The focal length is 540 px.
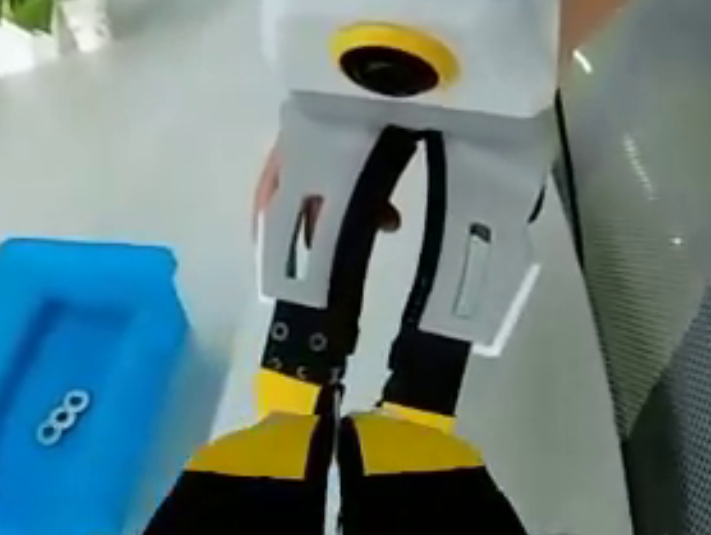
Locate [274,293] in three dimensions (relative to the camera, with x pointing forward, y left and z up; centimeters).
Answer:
(16.3, 2.4, -0.8)

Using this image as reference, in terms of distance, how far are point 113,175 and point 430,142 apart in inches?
12.95

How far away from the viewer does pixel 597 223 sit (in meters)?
0.333

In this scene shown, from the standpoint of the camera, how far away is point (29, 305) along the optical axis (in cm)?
28.9

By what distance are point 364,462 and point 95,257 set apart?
0.736ft

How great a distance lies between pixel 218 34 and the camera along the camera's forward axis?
0.605 meters

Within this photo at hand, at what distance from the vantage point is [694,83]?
0.270 m

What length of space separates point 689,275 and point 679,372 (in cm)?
5.6

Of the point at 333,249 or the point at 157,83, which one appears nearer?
the point at 333,249

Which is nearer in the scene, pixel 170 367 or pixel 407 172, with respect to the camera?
pixel 170 367

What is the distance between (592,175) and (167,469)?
1.058ft

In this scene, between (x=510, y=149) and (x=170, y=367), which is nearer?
(x=510, y=149)

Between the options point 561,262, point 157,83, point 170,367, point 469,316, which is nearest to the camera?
point 469,316

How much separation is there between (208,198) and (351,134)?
0.237 meters

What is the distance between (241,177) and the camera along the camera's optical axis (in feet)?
1.275

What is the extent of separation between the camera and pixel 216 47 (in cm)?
57.5

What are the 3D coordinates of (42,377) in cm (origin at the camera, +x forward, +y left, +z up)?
(26.6, 17.4, -6.9)

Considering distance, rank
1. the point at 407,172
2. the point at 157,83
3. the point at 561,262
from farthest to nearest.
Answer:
1. the point at 157,83
2. the point at 407,172
3. the point at 561,262

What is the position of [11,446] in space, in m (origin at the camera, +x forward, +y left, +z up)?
(0.234, 0.177, -0.104)

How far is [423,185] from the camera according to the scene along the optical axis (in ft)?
1.206

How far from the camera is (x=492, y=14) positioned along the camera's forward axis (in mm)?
100

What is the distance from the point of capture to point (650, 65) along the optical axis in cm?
30.6

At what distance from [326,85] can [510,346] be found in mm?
185
